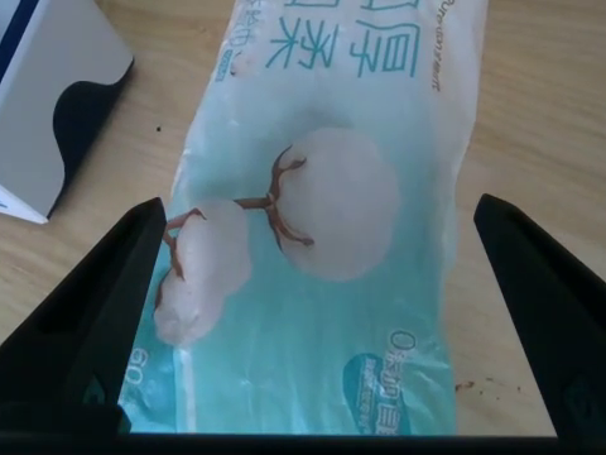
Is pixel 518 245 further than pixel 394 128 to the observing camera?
No

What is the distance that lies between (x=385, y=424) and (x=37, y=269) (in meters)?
0.19

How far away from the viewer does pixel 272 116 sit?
0.15 m

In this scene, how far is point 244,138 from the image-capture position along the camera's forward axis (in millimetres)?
148

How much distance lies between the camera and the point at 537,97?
0.691ft

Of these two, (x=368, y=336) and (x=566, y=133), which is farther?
(x=566, y=133)

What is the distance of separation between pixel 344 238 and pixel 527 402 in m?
0.11

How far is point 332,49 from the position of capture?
0.16 metres

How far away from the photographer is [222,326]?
12.4 cm

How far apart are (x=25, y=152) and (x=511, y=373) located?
236 mm

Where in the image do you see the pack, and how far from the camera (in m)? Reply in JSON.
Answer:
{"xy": [320, 216], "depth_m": 0.132}

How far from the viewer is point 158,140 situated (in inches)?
8.97

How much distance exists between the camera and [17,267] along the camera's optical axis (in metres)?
0.21

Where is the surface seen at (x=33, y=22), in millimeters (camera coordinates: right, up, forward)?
(-121, 92, 180)

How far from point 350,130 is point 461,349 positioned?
0.10 m

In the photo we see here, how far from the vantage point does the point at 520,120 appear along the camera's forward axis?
20.7cm

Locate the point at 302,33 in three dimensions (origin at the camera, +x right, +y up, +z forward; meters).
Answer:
(0.000, 0.076, 0.161)

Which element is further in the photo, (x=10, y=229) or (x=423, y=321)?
(x=10, y=229)
